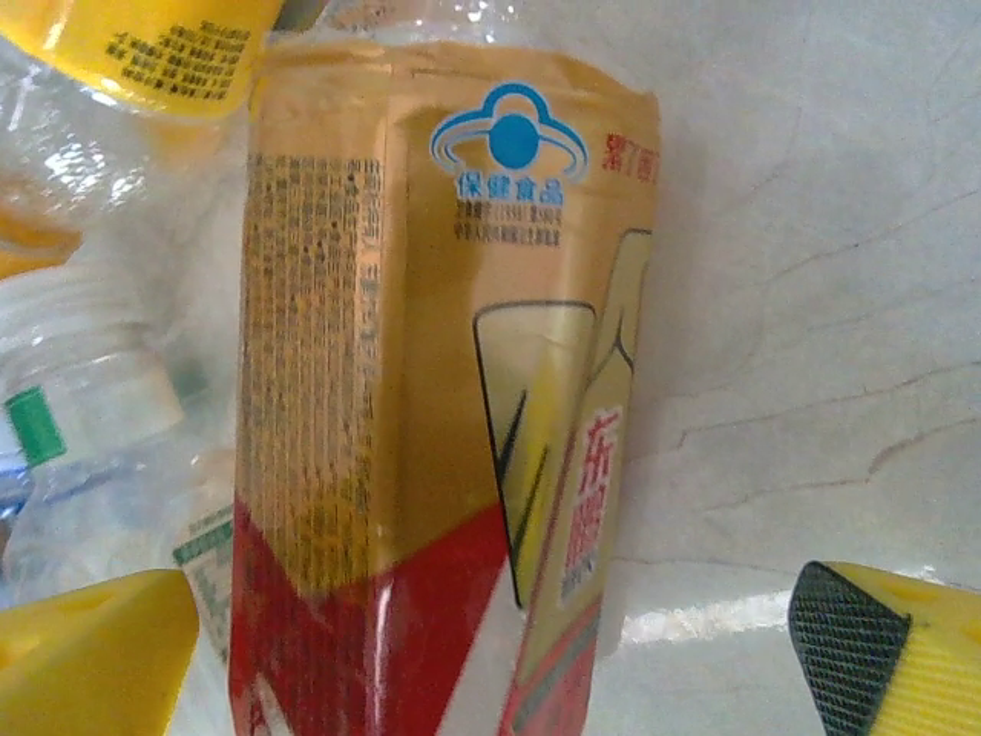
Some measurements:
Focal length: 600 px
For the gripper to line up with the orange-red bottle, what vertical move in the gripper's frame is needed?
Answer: 3.3cm up
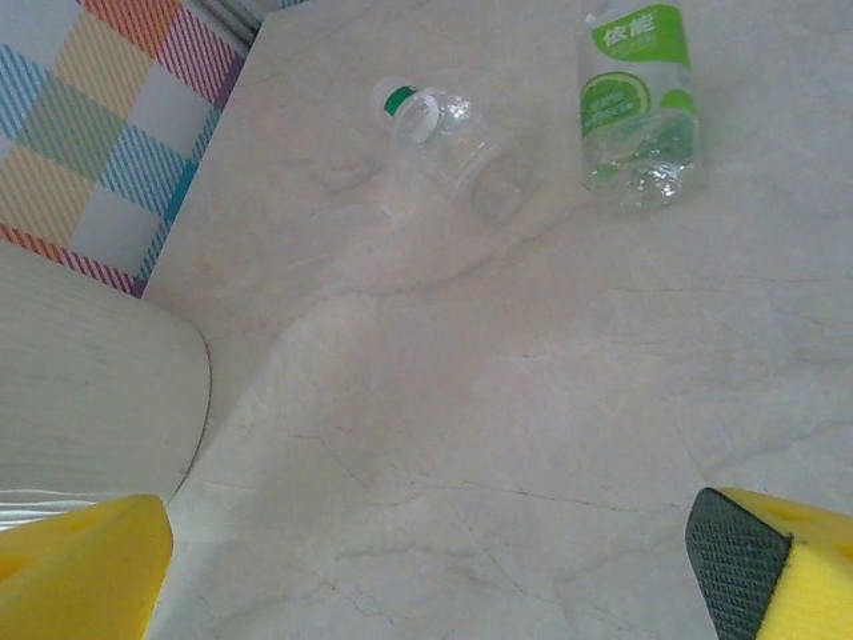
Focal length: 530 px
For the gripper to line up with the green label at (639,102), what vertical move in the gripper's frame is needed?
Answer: 5.6cm up
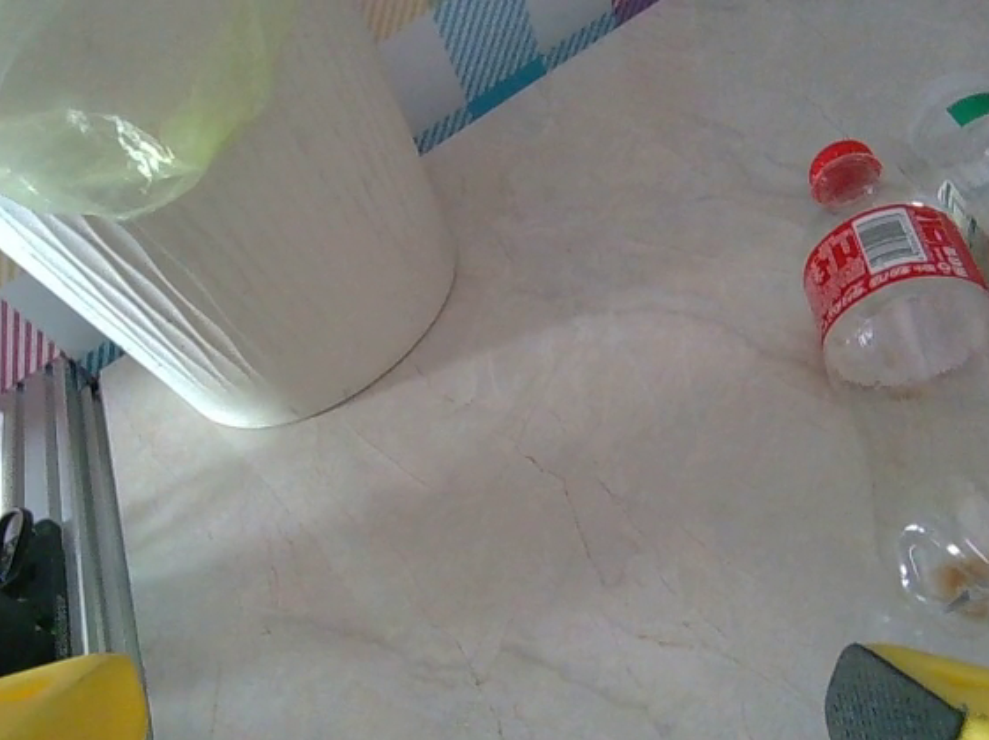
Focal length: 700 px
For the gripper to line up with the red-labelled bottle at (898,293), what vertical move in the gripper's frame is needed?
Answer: 0.3cm up
